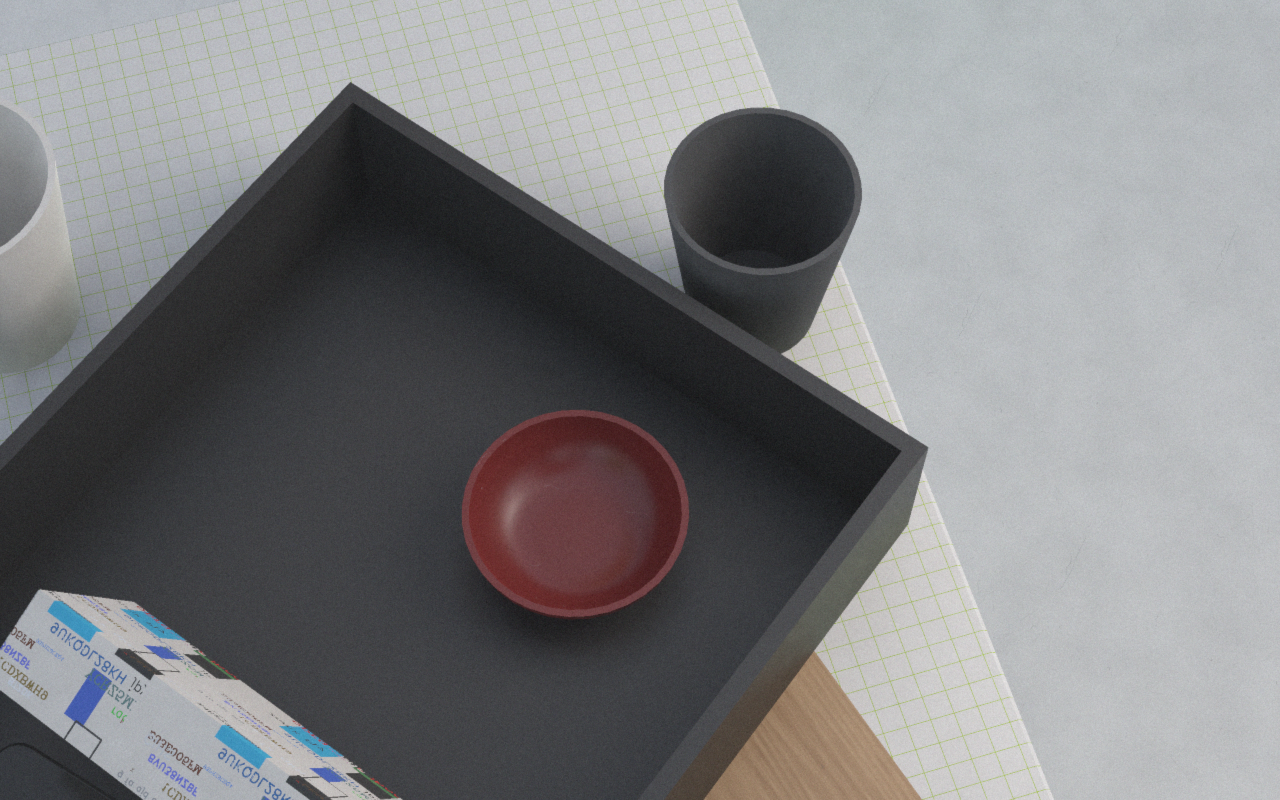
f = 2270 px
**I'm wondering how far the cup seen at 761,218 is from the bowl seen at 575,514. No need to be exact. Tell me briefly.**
They're about 6 in apart.

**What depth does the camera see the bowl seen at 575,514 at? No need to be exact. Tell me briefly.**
Maybe 38 in.

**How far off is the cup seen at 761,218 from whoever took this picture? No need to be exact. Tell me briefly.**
Looks like 40 in.

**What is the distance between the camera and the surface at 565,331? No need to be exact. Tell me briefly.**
40 in.

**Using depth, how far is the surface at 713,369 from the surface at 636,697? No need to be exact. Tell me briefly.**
I get 6 in.

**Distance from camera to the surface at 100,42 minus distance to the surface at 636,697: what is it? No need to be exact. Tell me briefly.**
Approximately 6 in.

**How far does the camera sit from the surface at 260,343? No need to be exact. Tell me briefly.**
It's roughly 40 in from the lens.

